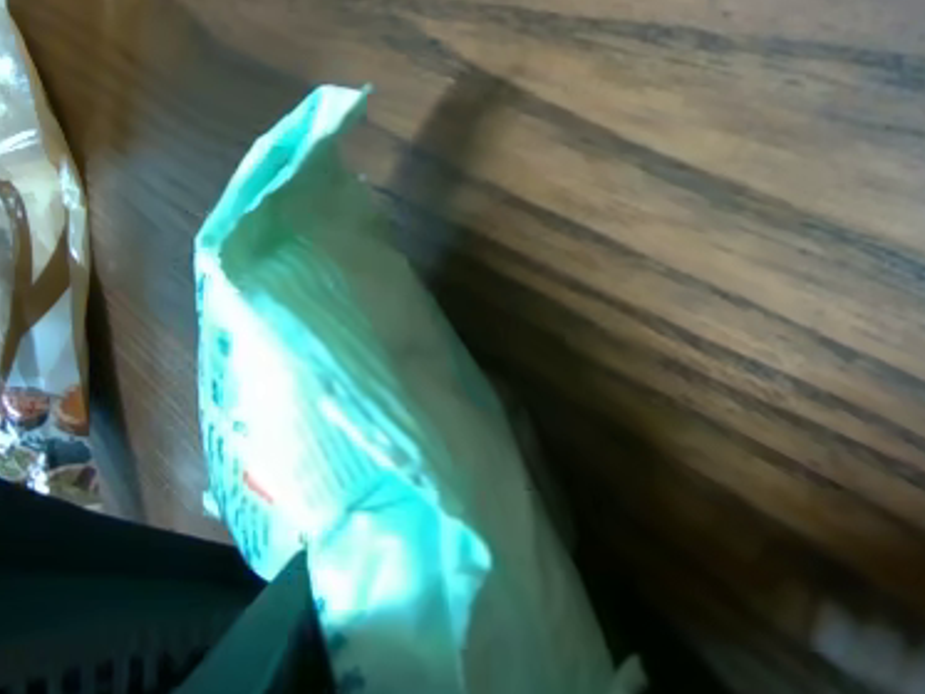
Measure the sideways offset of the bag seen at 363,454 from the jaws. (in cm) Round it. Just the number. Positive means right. -1
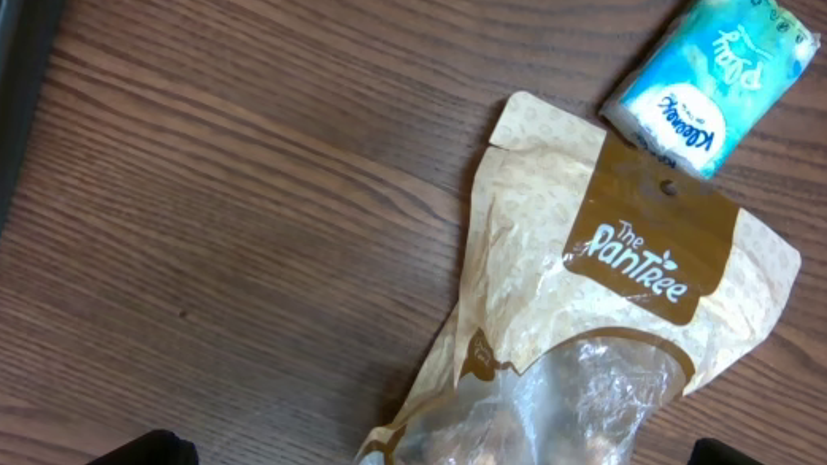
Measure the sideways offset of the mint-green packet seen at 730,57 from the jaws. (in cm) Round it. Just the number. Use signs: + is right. 12
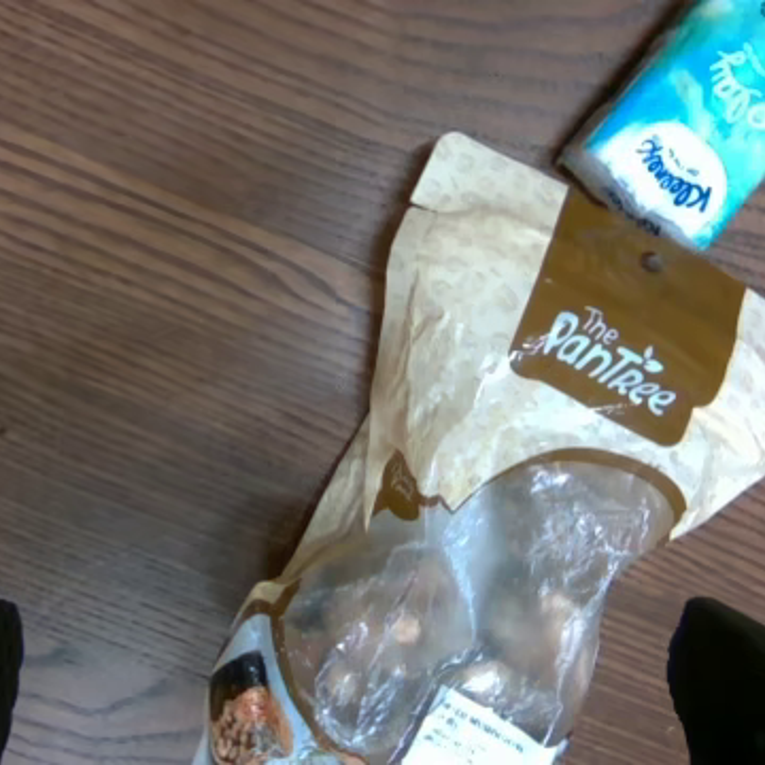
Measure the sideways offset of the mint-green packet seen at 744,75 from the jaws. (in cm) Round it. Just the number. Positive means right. 12
